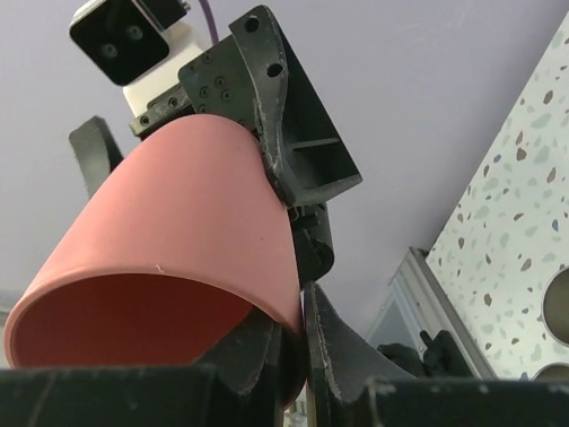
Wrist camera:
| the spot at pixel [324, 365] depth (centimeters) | 8 |
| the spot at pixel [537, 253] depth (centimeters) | 55 |
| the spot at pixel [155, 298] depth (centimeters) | 16 |
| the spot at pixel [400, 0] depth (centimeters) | 61 |
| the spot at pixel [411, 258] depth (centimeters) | 82 |
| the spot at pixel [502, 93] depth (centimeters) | 69 |
